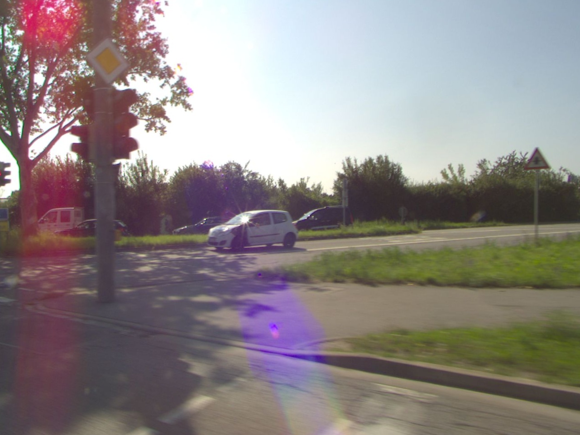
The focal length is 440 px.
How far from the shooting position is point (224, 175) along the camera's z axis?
3665cm

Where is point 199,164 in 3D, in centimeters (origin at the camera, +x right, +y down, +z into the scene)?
(-782, -441, 3790)

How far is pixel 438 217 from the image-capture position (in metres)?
45.2

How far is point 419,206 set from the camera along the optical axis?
1747 inches

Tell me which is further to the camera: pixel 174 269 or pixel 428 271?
pixel 174 269

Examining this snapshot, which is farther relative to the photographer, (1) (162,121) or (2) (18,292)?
(1) (162,121)

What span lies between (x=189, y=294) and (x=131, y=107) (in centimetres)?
340

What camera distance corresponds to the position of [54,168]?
3226cm

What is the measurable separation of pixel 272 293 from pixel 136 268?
5.06 m

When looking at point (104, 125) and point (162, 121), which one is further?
point (162, 121)

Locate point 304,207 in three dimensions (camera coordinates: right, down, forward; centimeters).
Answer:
(121, -84, 4008)

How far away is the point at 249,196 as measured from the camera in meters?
37.8

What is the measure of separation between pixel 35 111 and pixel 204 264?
12461 mm

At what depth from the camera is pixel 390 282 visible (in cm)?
949

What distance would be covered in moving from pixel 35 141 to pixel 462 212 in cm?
3843

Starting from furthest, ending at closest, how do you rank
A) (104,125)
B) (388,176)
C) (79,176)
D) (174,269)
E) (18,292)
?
1. (388,176)
2. (79,176)
3. (174,269)
4. (18,292)
5. (104,125)

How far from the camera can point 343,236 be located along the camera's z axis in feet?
76.0

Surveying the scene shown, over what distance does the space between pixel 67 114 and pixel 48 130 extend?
1538 millimetres

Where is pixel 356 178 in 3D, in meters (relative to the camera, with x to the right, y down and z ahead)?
(6.02, -3.51, 42.49)

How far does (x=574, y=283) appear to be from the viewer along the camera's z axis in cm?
957

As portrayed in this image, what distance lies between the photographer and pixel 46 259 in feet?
44.4

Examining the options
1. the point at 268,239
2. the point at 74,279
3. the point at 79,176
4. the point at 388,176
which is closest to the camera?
the point at 74,279

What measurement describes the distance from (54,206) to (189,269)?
26193 mm
